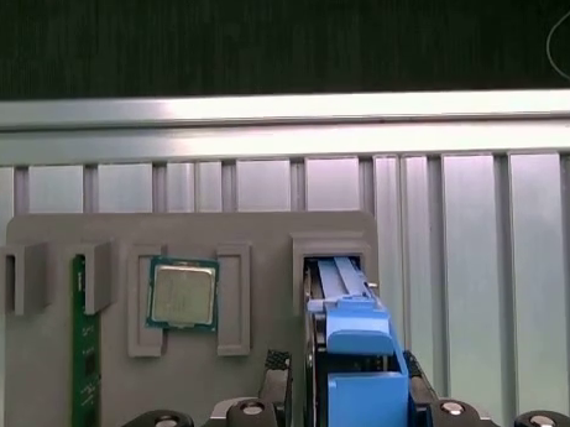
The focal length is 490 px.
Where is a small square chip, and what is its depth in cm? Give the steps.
Pixel: (182, 290)
Endpoints: (181, 328), (185, 260)
Size in pixels = sqrt((185 - 181)**2 + (328 - 260)**2) = 68 px
Actual size ~ 3.6 cm
Distance from the camera = focal length * actual size / size in pixels = 490 * 3.6 / 68 = 25.9 cm
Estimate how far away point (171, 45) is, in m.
1.095
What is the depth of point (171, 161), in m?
0.281
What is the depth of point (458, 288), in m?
0.283
